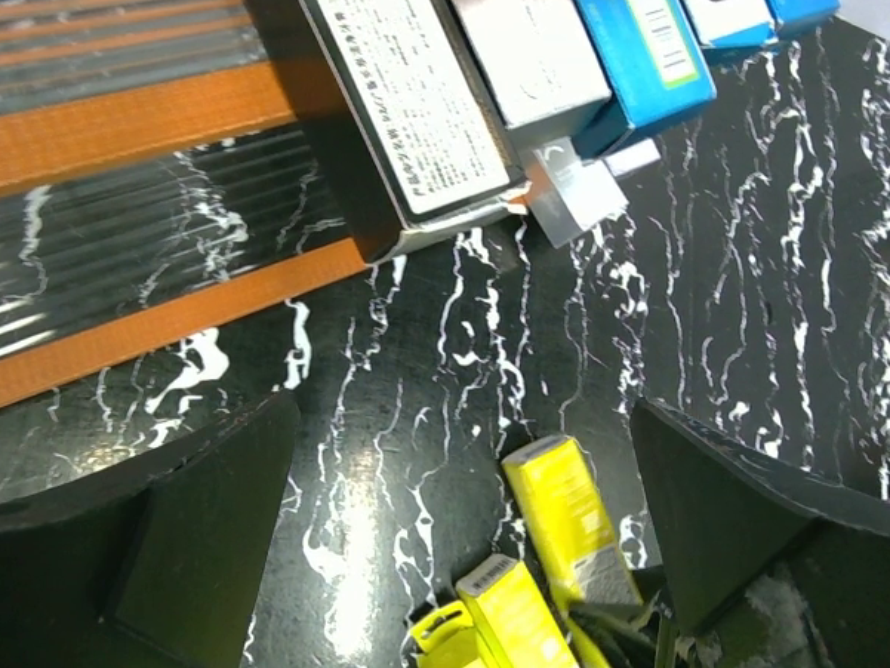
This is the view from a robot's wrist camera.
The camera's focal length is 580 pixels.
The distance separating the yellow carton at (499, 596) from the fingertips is 235 millimetres.
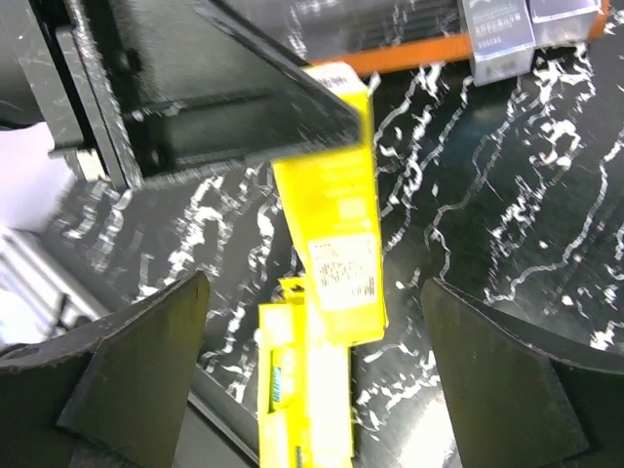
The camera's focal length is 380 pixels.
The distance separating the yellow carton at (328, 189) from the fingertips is 44 millimetres.
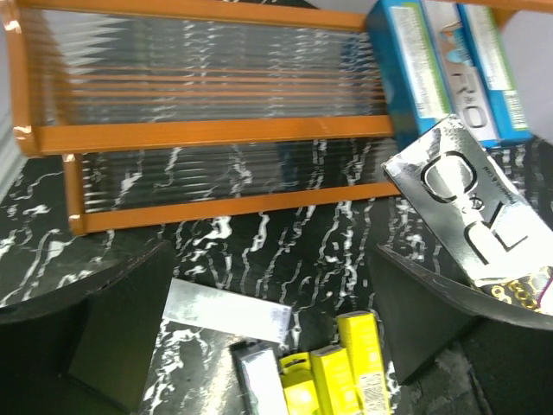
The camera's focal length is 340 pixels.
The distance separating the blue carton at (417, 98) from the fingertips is 254 millimetres.
